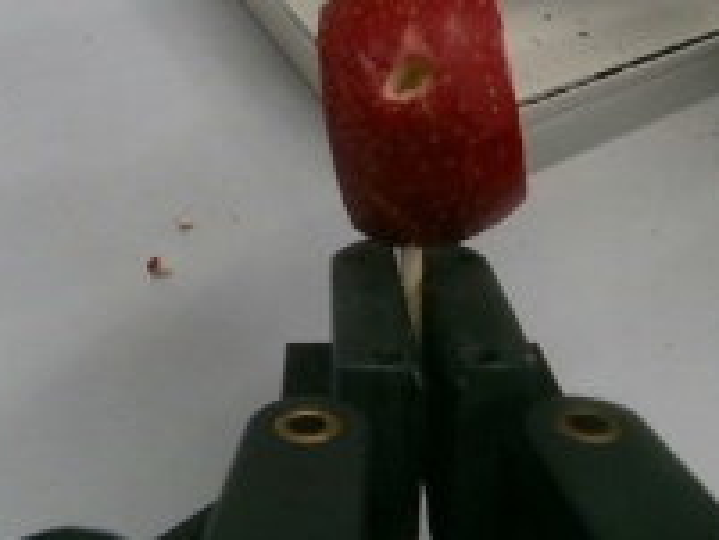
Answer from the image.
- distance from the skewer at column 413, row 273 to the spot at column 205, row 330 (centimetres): 5.1
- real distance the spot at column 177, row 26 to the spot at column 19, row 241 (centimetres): 6.6
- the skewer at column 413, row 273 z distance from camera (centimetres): 9.3
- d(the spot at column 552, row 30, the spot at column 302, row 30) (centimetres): 7.6
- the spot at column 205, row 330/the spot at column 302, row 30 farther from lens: spot at column 302, row 30
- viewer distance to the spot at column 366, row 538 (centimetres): 6.4
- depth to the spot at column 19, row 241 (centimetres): 13.2
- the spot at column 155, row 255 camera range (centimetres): 13.6
